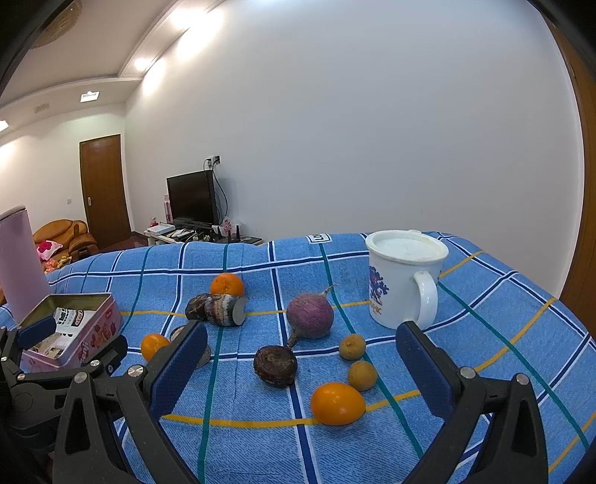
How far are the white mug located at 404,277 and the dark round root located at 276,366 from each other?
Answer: roughly 15.0 centimeters
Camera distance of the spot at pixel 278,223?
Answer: roughly 152.9 centimeters
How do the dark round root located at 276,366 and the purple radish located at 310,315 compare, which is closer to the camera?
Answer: the dark round root
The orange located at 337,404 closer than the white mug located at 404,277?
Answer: yes
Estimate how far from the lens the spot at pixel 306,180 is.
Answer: roughly 131.1 centimeters
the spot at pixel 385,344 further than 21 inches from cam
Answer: no
